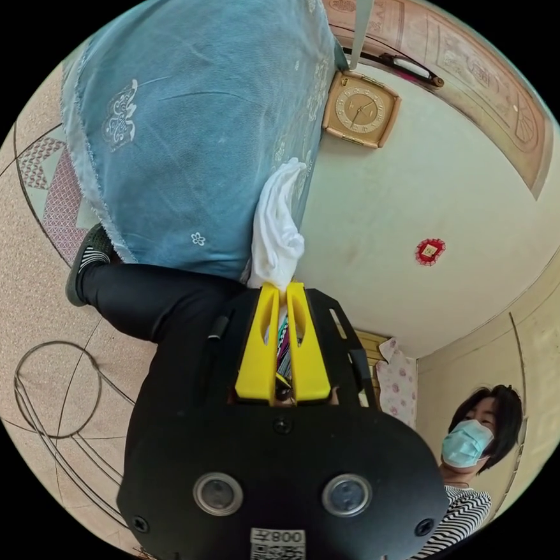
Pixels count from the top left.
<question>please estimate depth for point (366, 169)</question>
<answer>1.33 m.</answer>
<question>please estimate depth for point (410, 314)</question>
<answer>2.44 m.</answer>
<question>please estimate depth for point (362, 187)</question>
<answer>1.47 m.</answer>
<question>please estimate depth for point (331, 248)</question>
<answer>2.07 m.</answer>
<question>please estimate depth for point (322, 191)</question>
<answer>1.62 m.</answer>
